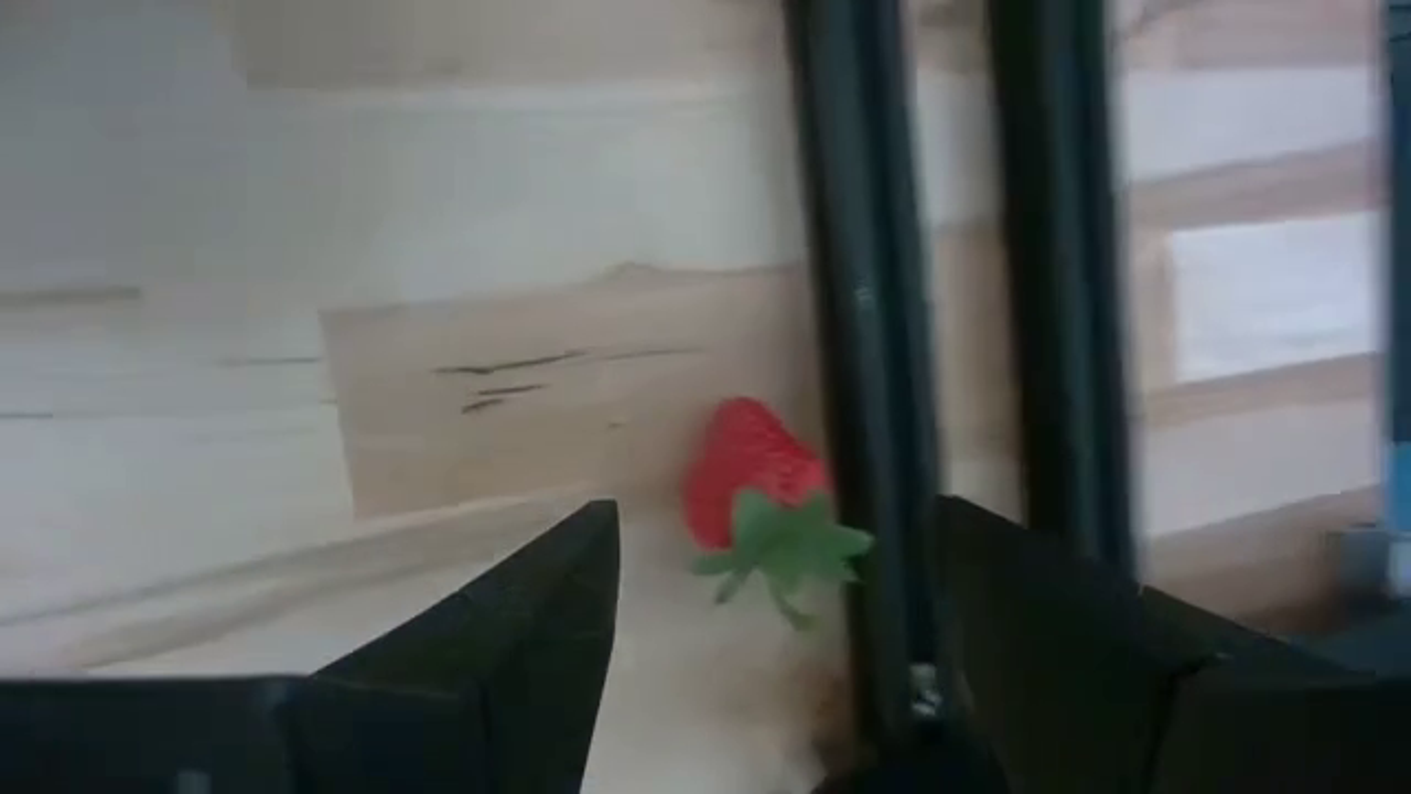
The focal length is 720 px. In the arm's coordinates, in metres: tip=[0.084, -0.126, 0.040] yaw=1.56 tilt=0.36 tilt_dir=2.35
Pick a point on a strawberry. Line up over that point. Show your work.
Strawberry: pixel (757, 495)
Going straight down, the gripper lands at: (702, 465)
Offset right in the image ≈ 0.009 m
Offset up in the image ≈ -0.005 m
Image right, in the arm's axes = (cos(yaw), sin(yaw)) = (cos(1.56), sin(1.56)) = (0.011, 1.000)
Image up, in the arm's axes = (-sin(yaw), cos(yaw)) = (-1.000, 0.011)
Move = offset right × image right + offset up × image up = 0.009 × (0.011, 1.000) + (-0.005) × (-1.000, 0.011) = (0.005, 0.009) m
Target = tip + move = (0.084, -0.126) + (0.005, 0.009) = (0.089, -0.117) m
Length of the move = √(0.005² + 0.009²) = 0.010 m
Lined up before the move (within 0.02 m)? 0.010 < 0.02, so yes
